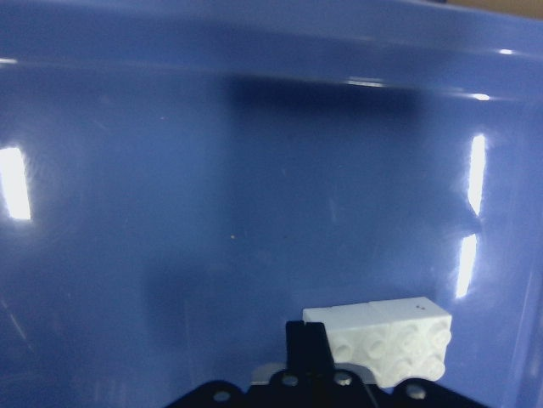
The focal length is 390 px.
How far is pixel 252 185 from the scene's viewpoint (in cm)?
15.3

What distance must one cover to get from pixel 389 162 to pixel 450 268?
0.07 m

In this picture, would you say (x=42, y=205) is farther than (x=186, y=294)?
No

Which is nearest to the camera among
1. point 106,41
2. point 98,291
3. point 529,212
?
point 106,41

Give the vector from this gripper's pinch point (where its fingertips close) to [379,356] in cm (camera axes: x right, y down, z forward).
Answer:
(3.2, 0.5, 0.4)

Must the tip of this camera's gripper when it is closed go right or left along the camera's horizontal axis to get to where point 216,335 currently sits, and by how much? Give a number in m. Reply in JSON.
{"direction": "left", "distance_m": 0.036}

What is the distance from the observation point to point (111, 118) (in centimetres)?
13.1

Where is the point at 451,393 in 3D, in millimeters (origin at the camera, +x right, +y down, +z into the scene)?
(47, 50, 104)

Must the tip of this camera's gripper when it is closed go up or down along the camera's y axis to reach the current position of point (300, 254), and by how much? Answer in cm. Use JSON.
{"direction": "up", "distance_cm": 3.7}

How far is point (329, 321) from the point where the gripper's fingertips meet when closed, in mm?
14

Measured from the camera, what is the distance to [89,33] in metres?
0.12

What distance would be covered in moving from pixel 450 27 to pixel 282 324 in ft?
0.44

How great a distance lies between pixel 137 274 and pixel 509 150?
0.581 feet

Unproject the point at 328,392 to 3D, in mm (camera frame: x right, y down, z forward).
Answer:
(15, 51, 108)

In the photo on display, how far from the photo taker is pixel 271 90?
0.14 metres

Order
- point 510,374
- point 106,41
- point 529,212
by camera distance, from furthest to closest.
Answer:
point 510,374 → point 529,212 → point 106,41

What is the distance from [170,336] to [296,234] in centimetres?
6.4

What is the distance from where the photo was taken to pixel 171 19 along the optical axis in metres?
0.12

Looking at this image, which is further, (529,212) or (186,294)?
(529,212)

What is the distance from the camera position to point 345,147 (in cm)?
16.1

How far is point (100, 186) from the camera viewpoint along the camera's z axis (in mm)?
136

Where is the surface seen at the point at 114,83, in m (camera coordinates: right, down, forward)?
(-0.052, -0.040, 0.128)

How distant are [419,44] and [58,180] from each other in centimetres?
14.0

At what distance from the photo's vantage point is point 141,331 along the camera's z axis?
15.3cm

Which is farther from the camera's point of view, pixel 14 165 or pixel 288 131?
pixel 288 131

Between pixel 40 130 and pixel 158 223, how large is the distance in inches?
1.91

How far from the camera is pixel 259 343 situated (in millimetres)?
167
